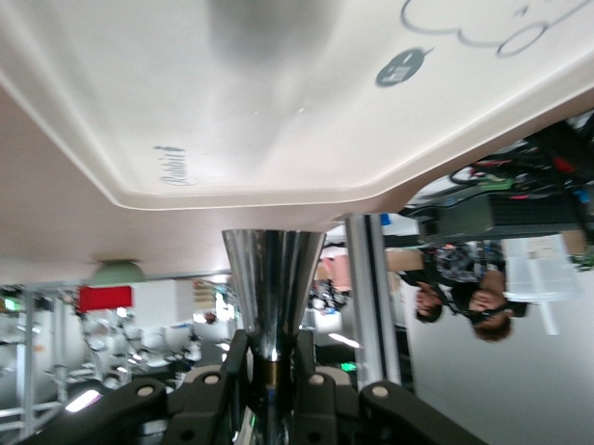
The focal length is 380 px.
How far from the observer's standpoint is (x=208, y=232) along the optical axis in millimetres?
572

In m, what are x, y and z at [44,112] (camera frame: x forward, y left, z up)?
(0.141, 0.096, 0.042)

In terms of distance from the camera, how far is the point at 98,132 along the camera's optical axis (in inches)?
7.26

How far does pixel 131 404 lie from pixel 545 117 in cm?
25.5

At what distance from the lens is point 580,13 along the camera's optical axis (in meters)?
0.13

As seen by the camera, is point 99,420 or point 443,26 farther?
point 443,26

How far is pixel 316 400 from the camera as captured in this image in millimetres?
105

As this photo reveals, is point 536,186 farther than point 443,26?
Yes

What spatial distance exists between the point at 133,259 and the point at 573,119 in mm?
884

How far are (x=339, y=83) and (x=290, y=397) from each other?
0.13 m

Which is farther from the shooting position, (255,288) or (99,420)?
(255,288)

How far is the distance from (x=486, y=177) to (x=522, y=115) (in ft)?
0.56

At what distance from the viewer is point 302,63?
0.14 metres

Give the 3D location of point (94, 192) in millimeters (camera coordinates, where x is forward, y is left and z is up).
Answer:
(297, 162, 24)

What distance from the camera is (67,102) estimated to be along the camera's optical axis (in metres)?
0.15

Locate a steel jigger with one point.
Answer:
[271,289]

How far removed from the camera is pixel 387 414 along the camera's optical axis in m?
0.10

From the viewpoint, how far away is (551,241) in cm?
65.0
